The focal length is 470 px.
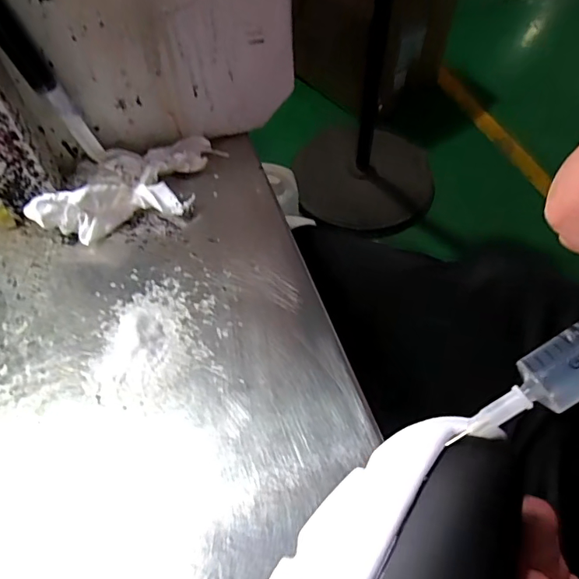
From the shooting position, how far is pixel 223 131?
40.5 cm

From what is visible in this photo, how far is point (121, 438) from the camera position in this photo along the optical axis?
273mm

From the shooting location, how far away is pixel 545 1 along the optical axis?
210.9cm

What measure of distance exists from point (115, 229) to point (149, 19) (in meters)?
0.14

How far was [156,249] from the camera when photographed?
1.131ft

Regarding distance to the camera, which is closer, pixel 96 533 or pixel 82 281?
pixel 96 533

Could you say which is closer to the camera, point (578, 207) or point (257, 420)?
point (578, 207)

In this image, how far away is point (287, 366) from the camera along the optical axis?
0.29m

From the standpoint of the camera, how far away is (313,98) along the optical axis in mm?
1500

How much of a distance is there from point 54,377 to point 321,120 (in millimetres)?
1342

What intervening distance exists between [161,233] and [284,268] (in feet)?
0.32

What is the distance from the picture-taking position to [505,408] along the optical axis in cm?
12.9

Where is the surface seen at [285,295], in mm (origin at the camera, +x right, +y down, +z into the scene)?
(-2, 4, 319)

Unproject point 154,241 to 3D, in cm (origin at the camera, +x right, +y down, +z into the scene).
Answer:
(-9.9, -3.5, 35.0)

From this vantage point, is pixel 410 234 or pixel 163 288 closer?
pixel 163 288

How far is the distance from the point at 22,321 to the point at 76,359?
0.167ft

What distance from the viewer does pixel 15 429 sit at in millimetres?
278

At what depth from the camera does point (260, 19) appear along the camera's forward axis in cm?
34.0

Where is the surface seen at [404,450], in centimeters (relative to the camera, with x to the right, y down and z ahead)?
(3.3, 4.6, 13.4)

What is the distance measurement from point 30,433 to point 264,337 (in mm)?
148

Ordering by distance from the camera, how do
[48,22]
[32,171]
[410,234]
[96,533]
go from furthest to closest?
[410,234], [32,171], [48,22], [96,533]

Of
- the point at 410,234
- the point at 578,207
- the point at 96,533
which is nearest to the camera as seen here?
the point at 578,207

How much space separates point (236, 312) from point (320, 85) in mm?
1344
